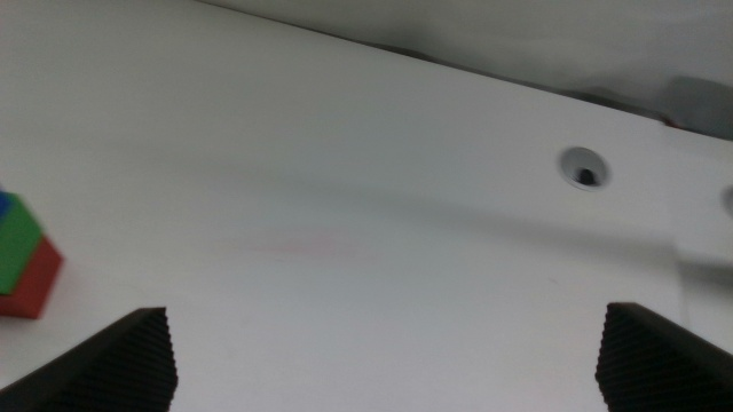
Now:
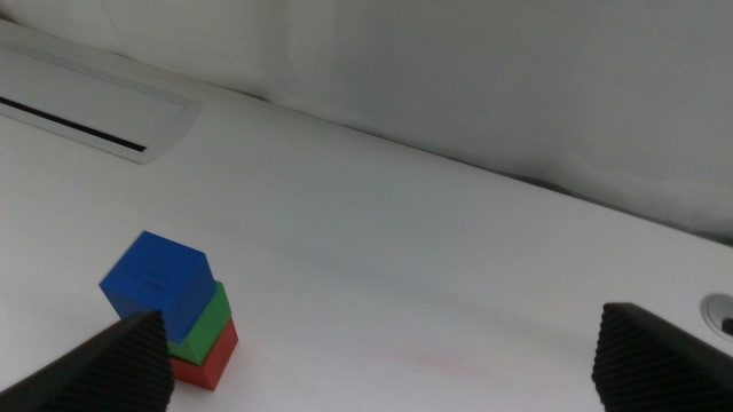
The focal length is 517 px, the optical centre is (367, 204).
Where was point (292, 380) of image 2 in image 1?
[139, 294]
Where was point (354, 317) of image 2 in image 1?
[208, 216]
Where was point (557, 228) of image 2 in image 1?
[423, 97]
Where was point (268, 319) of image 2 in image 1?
[101, 231]
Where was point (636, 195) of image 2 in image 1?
[500, 57]
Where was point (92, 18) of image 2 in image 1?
out of view
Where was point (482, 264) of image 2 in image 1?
[348, 143]
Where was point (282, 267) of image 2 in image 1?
[112, 168]
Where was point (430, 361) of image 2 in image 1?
[297, 251]
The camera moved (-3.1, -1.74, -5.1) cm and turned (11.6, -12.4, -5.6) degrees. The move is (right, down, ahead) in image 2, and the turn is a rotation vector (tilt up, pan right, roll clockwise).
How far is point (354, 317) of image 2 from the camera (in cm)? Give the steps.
In image 1: (208, 216)
Lens distortion: small
Corrected for the turn = (208, 216) rotated by (-11.6, 12.4, 5.6) degrees = (317, 310)
Disparity in x = 317 - 354 = -37 px
Pixels from centre = 317 - 367 = -50 px
Depth = (focal length * move right - pixels from centre * move ahead) / disparity = (517 * (-3.1) - (-50) * (-5.1)) / (-37) = (-1602.7 - 255) / (-37) = -1857.7 / (-37) = 50.2 cm
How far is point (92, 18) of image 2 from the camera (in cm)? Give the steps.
In image 1: out of view, so can't triangulate
Depth by eye: about 72.2 cm
